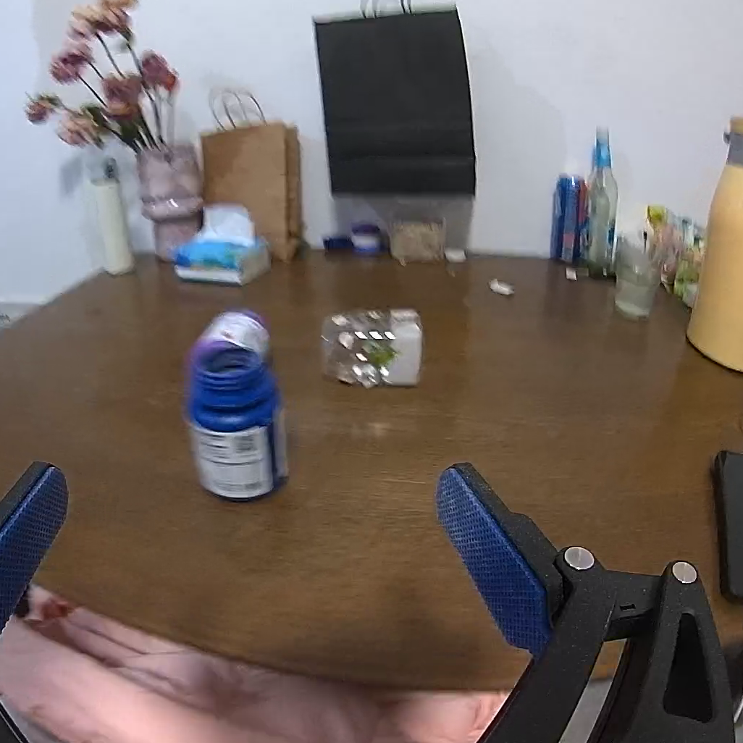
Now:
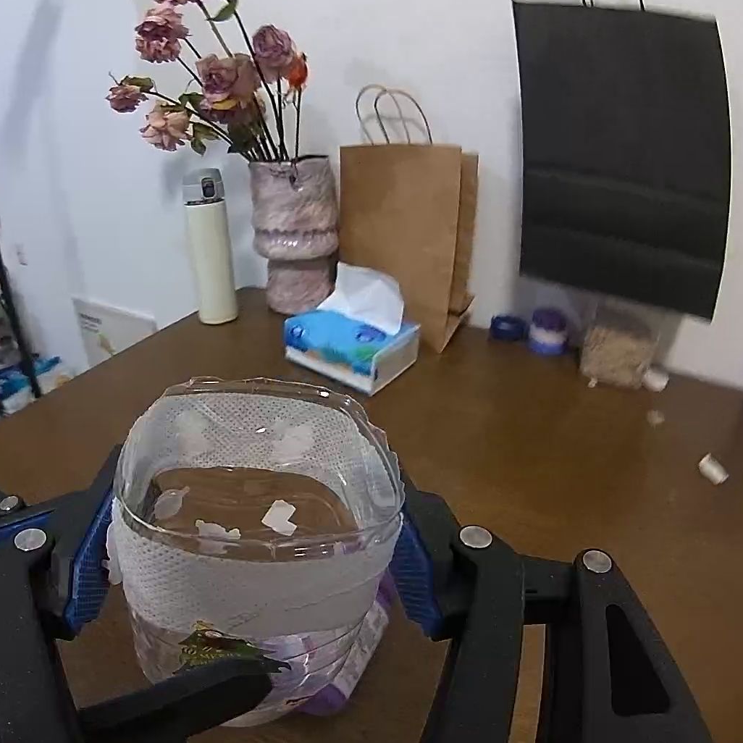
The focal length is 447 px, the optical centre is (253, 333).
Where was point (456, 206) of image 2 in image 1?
[283, 161]
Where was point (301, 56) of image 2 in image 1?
[174, 73]
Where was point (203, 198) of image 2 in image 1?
[106, 178]
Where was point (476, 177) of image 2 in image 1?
[297, 141]
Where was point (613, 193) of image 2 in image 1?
[386, 131]
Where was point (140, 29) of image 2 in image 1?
[59, 57]
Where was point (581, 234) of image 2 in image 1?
[368, 161]
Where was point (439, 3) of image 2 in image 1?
[268, 26]
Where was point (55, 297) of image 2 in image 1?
out of view
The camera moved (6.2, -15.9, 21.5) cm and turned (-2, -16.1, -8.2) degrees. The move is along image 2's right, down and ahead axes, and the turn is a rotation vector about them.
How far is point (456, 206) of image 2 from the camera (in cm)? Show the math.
Match in image 1: (283, 161)
Lens distortion: too large to triangulate
Depth by eye ≈ 49.0 cm
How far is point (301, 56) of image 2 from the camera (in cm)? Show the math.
Match in image 1: (174, 73)
Lens distortion: too large to triangulate
Depth by eye ≈ 42.0 cm
